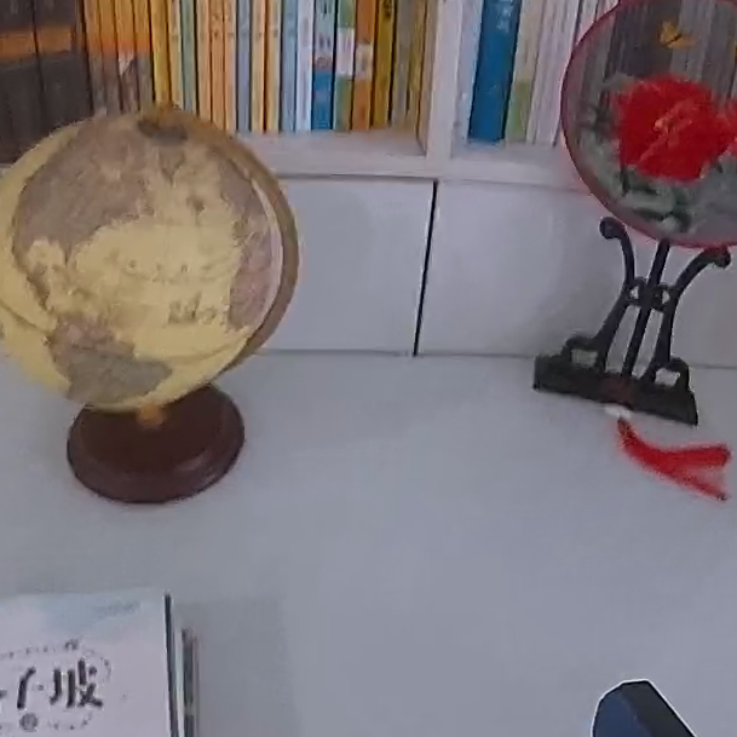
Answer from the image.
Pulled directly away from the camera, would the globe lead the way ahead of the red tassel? no
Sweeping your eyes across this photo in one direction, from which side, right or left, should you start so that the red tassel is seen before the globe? right
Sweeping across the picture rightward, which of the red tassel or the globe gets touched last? the red tassel
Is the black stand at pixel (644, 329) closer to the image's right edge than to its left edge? yes
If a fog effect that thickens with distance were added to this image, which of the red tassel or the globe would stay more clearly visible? the globe
